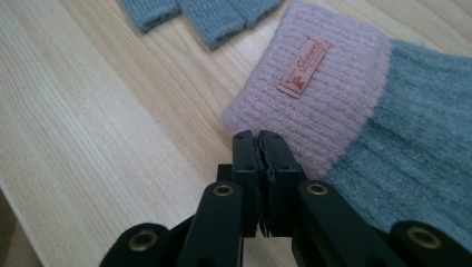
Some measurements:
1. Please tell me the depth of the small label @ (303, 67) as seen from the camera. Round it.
I'd say 13cm.
